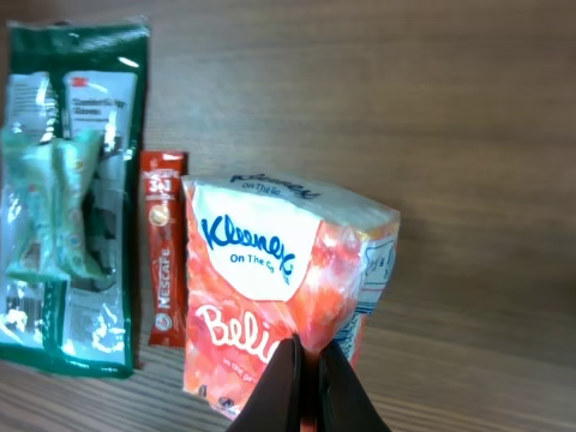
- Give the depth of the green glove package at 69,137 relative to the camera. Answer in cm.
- I'd estimate 31.8 cm.
